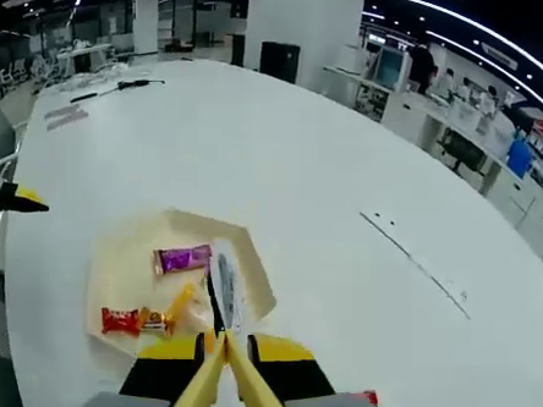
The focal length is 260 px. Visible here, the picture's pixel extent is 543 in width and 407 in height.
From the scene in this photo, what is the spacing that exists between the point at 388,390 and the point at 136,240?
365mm

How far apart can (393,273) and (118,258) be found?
392 millimetres

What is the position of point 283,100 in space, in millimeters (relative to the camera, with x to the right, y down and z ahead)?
(54, -393, 935)

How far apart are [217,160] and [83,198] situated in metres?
0.269

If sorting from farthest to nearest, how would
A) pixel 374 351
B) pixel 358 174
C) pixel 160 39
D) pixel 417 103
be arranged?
1. pixel 160 39
2. pixel 417 103
3. pixel 358 174
4. pixel 374 351

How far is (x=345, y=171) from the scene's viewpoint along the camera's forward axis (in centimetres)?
56.9

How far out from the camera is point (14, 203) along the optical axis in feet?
0.601

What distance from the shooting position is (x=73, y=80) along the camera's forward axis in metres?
0.971

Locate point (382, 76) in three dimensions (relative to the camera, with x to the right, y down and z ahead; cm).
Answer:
(108.4, -119.5, 207.0)

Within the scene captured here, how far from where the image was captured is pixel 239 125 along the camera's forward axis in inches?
26.38

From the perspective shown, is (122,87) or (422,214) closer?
(422,214)

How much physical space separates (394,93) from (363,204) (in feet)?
6.525

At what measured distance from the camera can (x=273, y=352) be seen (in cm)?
8.1

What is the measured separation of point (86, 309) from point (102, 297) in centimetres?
3.3

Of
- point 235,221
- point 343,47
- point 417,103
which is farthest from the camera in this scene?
point 343,47

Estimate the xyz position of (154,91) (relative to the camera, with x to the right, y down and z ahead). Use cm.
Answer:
(-44.0, -45.5, 87.1)

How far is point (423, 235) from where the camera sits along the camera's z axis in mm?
446

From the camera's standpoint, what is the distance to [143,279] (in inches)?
10.54

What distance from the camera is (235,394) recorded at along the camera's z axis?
0.643 ft

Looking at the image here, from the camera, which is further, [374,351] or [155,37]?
[155,37]

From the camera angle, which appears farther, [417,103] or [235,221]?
[417,103]

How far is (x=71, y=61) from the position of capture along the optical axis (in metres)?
3.341

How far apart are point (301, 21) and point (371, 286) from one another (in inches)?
114.59
